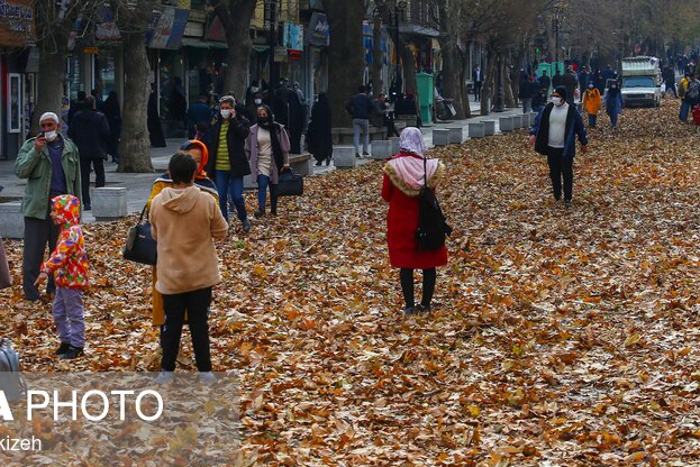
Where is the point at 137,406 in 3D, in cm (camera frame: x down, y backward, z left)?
(112, -1086, 136)

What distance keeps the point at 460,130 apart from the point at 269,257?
27.6 metres

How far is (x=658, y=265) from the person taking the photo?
1898cm

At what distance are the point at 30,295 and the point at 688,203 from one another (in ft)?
46.5

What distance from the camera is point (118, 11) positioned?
101ft

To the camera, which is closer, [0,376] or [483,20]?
[0,376]

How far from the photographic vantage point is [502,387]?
39.1 ft

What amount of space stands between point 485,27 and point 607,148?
20422 millimetres

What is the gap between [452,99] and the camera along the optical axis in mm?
63544

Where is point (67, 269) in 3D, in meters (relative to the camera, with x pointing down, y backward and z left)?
(0.26, -12.28, 2.05)

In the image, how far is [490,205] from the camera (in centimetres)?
2665

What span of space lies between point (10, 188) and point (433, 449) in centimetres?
2212

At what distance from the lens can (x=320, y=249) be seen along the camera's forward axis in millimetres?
20641

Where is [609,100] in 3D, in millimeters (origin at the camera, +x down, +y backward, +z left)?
(-4229, -52991, -8243)

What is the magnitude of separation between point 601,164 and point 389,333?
23.2 metres

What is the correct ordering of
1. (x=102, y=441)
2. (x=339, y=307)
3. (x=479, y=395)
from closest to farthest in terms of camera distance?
(x=102, y=441) → (x=479, y=395) → (x=339, y=307)

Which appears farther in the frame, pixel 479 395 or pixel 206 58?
pixel 206 58

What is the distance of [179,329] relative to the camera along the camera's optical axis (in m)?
11.5

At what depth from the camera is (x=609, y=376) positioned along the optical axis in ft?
40.5

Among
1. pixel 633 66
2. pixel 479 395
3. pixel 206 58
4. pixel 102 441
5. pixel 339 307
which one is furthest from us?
pixel 633 66

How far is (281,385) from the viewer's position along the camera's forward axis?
11841 millimetres

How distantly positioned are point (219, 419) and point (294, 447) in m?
0.85

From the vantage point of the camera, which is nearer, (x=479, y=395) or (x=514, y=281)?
(x=479, y=395)
